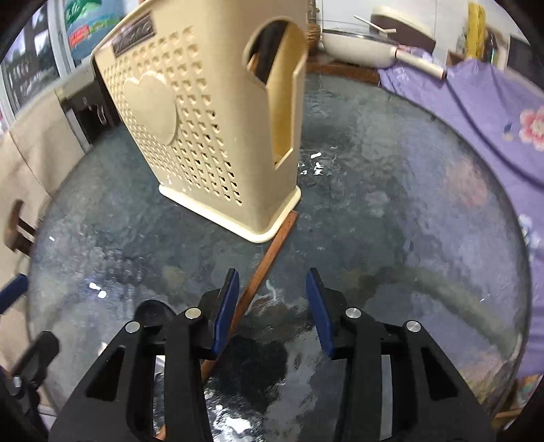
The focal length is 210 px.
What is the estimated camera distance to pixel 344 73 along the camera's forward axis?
0.52m

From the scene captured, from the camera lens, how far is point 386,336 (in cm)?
6.6

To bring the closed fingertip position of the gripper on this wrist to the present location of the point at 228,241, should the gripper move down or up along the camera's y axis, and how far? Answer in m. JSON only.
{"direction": "up", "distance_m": 0.020}

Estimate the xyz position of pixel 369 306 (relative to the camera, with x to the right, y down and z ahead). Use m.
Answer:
(0.063, 0.056, 0.116)

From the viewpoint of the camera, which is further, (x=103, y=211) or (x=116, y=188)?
(x=116, y=188)

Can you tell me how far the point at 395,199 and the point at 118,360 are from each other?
22.1 centimetres

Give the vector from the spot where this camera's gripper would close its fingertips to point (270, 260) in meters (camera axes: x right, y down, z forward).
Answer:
(-0.002, -0.009, 0.007)

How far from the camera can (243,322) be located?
118 mm

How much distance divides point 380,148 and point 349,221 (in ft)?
0.41

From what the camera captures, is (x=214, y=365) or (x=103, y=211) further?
(x=103, y=211)

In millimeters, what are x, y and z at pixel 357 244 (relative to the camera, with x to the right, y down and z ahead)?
(63, 18, 145)

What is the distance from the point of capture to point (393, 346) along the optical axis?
0.06 m

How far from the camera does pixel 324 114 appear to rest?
10.87 inches

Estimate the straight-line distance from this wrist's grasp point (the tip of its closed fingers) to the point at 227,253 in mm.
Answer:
40

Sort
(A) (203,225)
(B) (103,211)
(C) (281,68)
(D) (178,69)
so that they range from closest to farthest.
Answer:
(D) (178,69), (C) (281,68), (A) (203,225), (B) (103,211)

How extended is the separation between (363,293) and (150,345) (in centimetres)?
12.5

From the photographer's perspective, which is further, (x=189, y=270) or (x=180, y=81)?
(x=189, y=270)

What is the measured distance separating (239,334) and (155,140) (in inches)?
5.49

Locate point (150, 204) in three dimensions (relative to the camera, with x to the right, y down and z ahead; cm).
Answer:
(-12.3, -1.6, 18.6)

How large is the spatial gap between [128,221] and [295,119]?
0.18m

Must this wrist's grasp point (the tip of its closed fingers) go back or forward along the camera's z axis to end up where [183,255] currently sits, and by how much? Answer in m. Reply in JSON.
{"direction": "forward", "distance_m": 0.020}

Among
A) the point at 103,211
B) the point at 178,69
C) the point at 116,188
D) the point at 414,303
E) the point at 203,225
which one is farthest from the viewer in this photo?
the point at 116,188

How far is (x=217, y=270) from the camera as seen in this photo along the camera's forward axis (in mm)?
140

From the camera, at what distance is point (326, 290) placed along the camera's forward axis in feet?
0.31

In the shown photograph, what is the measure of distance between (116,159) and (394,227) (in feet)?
1.25

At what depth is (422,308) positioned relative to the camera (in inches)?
4.28

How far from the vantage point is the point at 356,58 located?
1.612ft
